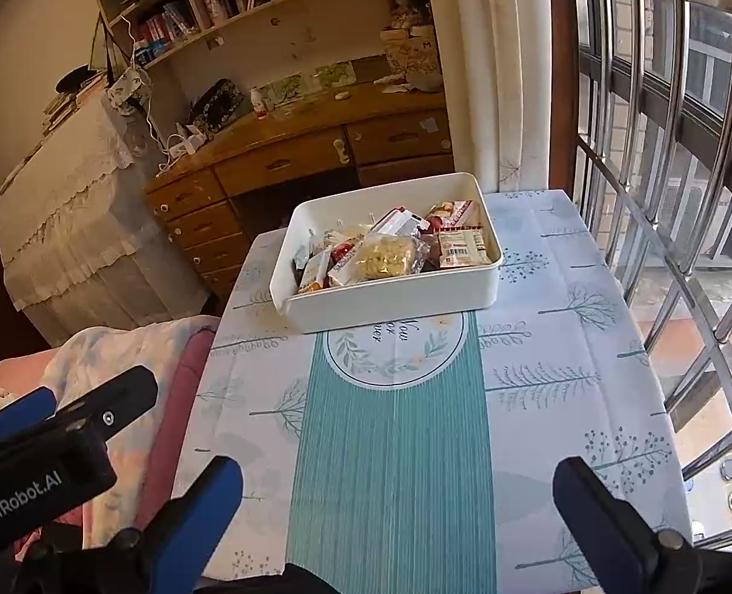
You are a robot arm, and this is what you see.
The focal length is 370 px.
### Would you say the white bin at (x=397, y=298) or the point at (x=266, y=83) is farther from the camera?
The point at (x=266, y=83)

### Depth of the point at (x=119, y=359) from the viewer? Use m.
0.857 meters

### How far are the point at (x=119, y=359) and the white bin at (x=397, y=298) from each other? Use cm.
83.5 centimeters

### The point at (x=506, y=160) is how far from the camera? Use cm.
62.1 centimeters

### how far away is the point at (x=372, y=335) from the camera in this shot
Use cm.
51.8 centimeters

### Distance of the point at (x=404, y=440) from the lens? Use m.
0.399 meters

